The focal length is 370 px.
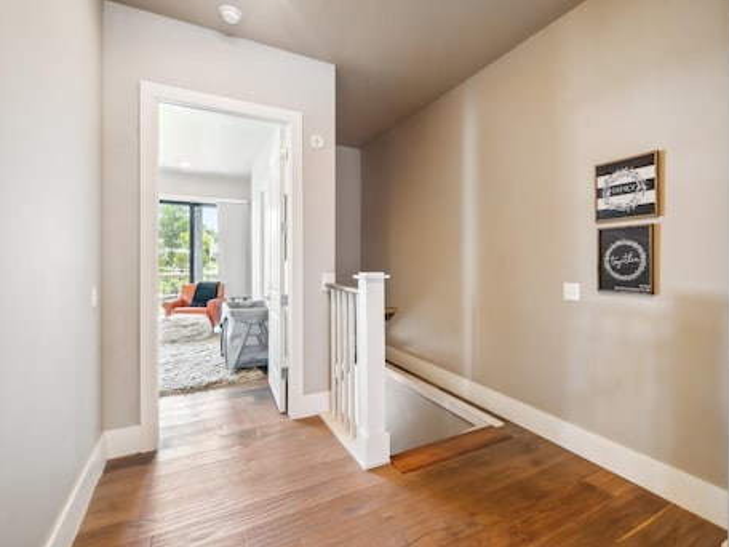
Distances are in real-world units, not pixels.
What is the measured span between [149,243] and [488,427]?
2.62 m

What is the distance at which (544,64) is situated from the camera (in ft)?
7.76

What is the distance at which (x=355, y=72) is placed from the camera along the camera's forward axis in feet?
10.2

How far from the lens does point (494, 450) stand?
2293mm

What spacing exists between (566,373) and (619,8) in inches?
86.9

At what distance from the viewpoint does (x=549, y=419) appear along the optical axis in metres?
2.37

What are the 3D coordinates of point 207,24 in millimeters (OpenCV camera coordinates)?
(-1032, -1684, 2581)

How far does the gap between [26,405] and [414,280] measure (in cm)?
315

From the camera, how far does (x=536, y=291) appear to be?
8.12 feet

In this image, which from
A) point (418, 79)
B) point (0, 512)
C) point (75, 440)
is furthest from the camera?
point (418, 79)

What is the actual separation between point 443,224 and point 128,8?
9.01 ft

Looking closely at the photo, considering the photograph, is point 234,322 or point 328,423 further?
point 234,322

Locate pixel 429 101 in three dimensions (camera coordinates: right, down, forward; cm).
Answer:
(69, -175, 362)

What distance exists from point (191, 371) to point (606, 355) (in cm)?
401

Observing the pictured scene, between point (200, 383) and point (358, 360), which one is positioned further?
point (200, 383)

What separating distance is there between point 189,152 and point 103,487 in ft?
16.5

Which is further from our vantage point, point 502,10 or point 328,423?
point 328,423

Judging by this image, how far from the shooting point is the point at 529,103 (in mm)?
2498

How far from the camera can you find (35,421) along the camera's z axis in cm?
142

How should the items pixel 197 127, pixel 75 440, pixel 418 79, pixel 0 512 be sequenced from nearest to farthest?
pixel 0 512 → pixel 75 440 → pixel 418 79 → pixel 197 127

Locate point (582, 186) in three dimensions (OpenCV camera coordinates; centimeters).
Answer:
(138, -55, 212)

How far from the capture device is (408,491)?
1923mm

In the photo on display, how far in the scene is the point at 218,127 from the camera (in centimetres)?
475
